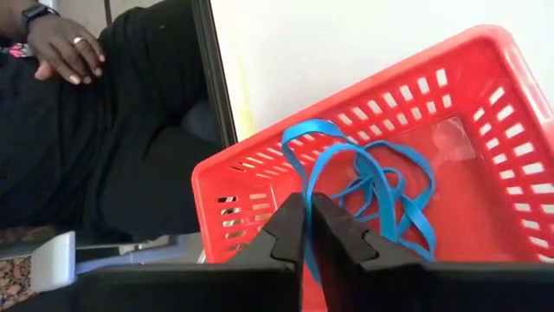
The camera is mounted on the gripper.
I need to center on the red basket at [485, 103]. Shift left or right? Reply in plain English.
=> From the hand's current position, the red basket at [485, 103] is to the right.
Up or down from the gripper's aim in the wrist cam: how far to the red basket at [485, 103] in cm? Reply in plain English.
=> In the wrist camera image, the vertical offset of the red basket at [485, 103] from the gripper's pointing line is 3.6 cm up.
